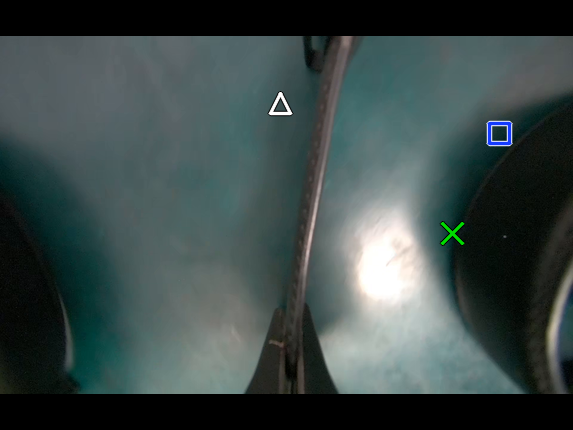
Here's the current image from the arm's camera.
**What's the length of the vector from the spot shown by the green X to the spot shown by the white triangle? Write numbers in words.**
Eighty-eight millimetres

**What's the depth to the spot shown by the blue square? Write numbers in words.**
Seventy-six millimetres

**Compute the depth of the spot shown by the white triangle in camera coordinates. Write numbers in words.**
Eighty-three millimetres

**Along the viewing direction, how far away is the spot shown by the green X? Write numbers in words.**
Eighty-four millimetres

